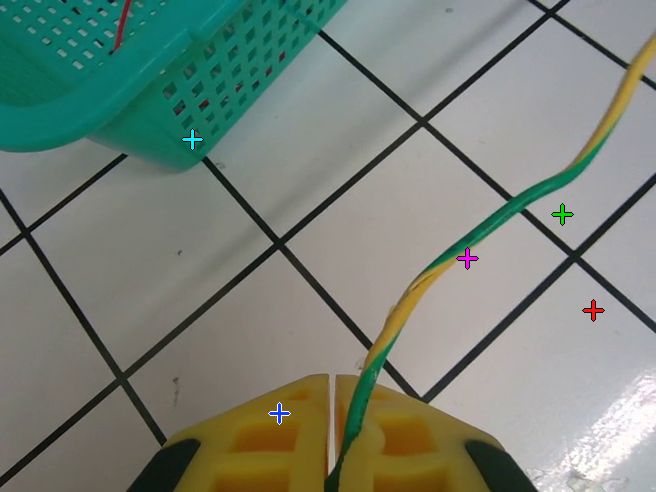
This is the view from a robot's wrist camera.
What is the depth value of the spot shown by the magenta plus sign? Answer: 194 mm
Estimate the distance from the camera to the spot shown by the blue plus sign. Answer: 73 mm
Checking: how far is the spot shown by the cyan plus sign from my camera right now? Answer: 190 mm
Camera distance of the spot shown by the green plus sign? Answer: 195 mm
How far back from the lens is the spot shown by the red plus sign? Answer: 182 mm
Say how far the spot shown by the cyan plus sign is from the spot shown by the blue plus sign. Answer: 152 mm
